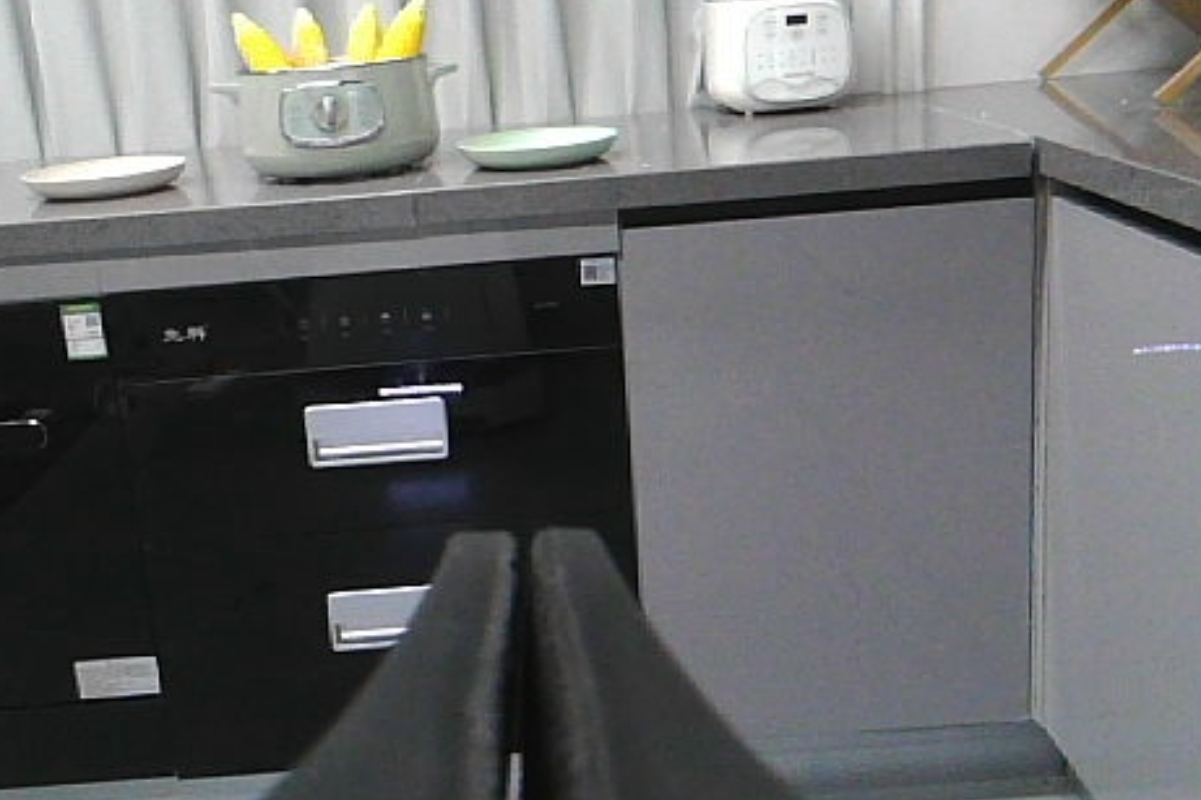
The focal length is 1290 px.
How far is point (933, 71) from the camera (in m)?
2.06
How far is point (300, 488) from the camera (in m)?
1.52
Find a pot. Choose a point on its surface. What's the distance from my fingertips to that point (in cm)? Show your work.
Where the fingertips would meet: at (529, 625), depth ≈ 12.0 cm
Pot: at (337, 121), depth ≈ 159.3 cm
Ahead = object depth − fingertip depth = 159.3 − 12.0 = 147.3 cm
Right of the fingertips ≈ -23.5 cm
Down from the fingertips ≈ -25.5 cm
Straight-line distance = √(ahead² + right² + down²) = √(147.3² + (-23.5)² + (-25.5)²) = 151.3 cm
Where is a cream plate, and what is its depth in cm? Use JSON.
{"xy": [100, 175], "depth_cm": 162.1}
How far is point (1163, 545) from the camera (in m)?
1.21
